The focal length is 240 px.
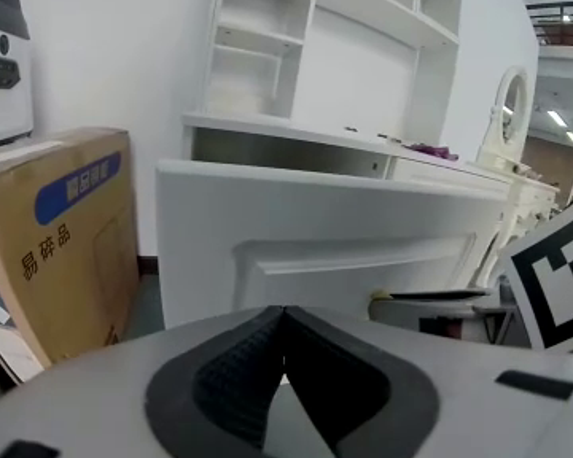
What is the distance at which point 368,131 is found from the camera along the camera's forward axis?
1.026 m

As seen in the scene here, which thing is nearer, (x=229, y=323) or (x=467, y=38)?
(x=229, y=323)

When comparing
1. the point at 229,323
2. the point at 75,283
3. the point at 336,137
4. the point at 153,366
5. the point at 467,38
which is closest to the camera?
the point at 153,366

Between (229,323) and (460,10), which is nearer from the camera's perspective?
(229,323)

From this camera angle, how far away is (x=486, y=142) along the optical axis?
135.2 centimetres

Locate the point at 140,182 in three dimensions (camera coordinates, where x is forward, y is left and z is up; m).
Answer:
(0.826, 0.562, 0.169)

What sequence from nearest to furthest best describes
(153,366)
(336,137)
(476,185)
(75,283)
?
1. (153,366)
2. (336,137)
3. (75,283)
4. (476,185)

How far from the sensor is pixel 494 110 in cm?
126.0

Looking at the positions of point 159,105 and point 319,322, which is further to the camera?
point 159,105

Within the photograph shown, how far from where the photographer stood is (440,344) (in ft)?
0.237

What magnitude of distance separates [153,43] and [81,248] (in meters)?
0.692

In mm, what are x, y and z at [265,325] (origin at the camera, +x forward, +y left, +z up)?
(96, 8, -39)

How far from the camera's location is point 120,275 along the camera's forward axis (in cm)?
71.7

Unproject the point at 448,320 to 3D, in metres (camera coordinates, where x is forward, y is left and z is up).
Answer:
(0.144, -0.108, -0.064)

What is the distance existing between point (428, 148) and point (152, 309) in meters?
1.135

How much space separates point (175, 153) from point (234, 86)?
0.337 m

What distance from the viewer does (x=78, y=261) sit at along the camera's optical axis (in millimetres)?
435

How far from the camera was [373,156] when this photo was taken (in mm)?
483

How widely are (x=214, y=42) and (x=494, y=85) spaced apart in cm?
181.1

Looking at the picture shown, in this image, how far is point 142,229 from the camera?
92.7 centimetres

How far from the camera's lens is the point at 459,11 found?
2.121 feet

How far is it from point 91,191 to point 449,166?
0.854 metres

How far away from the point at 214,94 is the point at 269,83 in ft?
0.717
